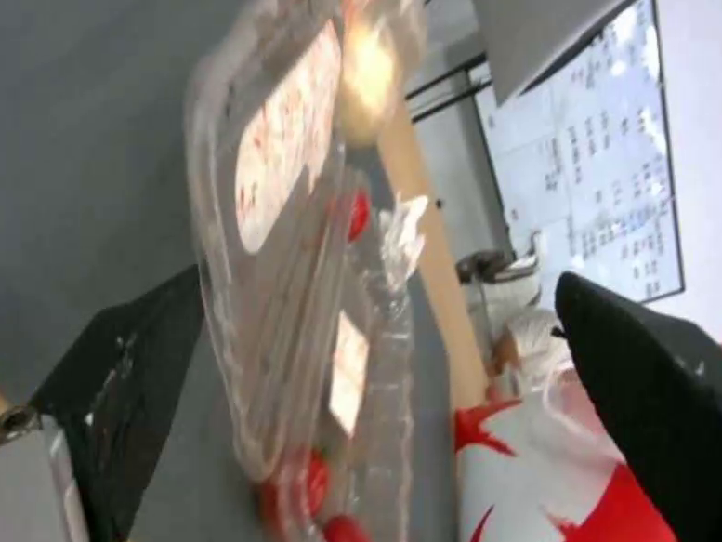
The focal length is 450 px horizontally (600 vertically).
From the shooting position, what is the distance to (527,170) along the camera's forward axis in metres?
3.19

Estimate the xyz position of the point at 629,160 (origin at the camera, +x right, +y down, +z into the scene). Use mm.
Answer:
(1609, -496, 2760)

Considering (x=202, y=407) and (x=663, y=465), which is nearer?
(x=663, y=465)

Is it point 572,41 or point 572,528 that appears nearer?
point 572,528

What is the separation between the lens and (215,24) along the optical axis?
23.5 cm

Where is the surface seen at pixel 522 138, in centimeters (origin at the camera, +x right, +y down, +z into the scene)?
(109.1, -66.8, 310.6)

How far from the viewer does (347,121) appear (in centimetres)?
34.6

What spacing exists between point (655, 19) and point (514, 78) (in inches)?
49.98

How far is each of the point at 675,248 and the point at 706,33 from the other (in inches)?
38.05

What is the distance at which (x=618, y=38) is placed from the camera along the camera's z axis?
2.52 m

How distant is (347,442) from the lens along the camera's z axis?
0.25 m

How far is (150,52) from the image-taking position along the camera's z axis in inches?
7.26

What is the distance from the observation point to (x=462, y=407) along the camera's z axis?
2.073 ft

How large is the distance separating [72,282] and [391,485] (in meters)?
0.18

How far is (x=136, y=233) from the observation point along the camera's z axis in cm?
15.8

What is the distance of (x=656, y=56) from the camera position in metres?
2.49

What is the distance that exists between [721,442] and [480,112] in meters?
3.20

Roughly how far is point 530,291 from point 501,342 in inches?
16.31

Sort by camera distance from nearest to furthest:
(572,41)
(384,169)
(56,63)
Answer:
(56,63) → (384,169) → (572,41)

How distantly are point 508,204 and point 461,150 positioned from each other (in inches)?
17.77

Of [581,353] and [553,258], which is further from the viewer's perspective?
[553,258]

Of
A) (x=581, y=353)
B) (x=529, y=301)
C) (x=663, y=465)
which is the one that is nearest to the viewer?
(x=663, y=465)

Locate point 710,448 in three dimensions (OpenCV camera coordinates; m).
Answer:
(0.060, 0.023, 0.079)
